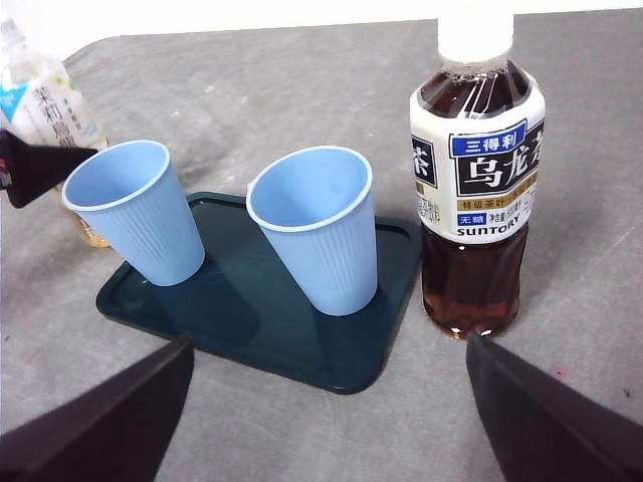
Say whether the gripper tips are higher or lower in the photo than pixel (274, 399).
higher
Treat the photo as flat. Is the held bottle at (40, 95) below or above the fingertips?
above
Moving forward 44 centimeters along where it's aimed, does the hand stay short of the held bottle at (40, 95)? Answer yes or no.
no
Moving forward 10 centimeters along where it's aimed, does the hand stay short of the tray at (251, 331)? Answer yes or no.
yes
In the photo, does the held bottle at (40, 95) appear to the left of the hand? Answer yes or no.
yes
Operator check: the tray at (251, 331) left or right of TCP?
left
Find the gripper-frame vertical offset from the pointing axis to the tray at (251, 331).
12.1 centimeters down
